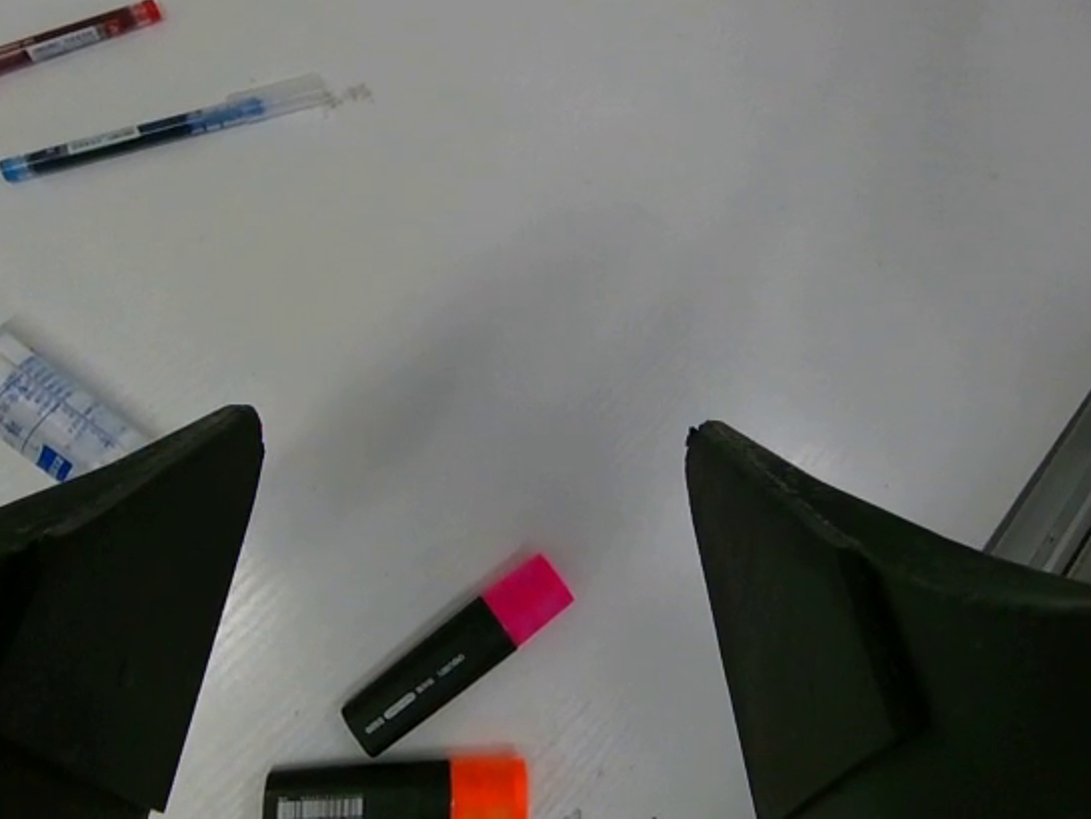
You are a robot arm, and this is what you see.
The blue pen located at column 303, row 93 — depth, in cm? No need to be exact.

37 centimetres.

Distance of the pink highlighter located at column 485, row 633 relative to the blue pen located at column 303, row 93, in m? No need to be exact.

0.26 metres.

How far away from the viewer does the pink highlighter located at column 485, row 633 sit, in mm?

327 millimetres.

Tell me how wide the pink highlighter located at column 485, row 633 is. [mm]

26 millimetres.

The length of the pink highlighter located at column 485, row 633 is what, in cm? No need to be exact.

10 centimetres.

